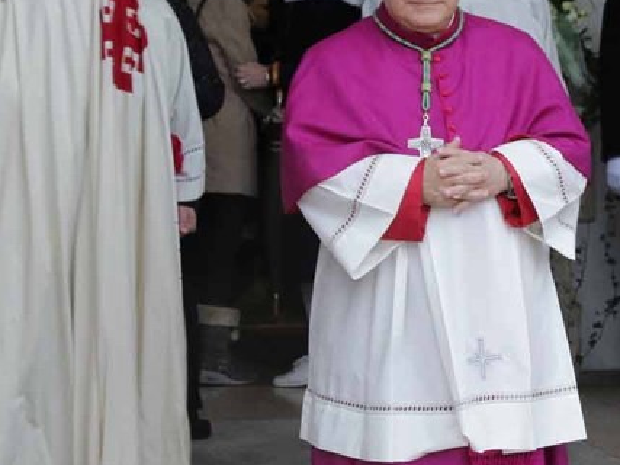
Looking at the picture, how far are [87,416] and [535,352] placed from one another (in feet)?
4.92

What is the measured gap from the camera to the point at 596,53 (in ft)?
31.3

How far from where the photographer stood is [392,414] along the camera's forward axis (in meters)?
4.97

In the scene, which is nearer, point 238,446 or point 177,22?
point 177,22

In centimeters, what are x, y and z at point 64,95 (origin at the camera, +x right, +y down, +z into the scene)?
(-62, -35, 610)

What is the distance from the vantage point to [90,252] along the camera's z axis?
242 inches

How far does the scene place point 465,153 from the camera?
4.95 metres

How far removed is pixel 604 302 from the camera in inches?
379

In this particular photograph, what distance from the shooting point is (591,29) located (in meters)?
9.59

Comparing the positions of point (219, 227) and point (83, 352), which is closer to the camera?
point (83, 352)

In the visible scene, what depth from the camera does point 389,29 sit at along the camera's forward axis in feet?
16.9

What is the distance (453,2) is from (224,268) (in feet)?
15.4

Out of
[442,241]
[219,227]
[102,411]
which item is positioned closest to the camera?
[442,241]

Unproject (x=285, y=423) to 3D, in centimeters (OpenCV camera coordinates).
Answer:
(-9, 71, 880)

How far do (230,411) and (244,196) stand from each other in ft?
3.47

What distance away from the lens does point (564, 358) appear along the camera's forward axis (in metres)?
5.10

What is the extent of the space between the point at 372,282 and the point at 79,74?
1367 millimetres

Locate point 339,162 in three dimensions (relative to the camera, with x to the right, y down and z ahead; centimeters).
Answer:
(6, -15, 502)

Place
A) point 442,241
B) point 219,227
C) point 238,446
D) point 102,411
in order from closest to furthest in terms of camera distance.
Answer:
point 442,241
point 102,411
point 238,446
point 219,227

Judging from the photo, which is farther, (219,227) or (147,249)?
(219,227)

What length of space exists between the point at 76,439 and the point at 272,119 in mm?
3841

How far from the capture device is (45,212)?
6.11 metres

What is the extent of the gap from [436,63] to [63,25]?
1330 millimetres
